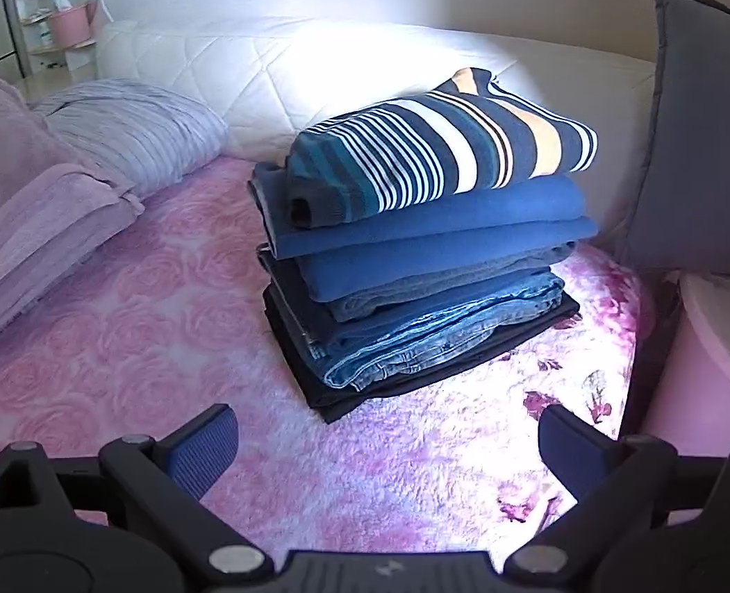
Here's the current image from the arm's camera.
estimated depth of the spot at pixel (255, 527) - 47.6 cm
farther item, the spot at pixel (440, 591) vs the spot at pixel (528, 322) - The spot at pixel (528, 322)
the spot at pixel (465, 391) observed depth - 57.2 cm
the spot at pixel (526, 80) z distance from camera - 71.5 cm
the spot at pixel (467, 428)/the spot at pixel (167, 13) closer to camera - The spot at pixel (467, 428)
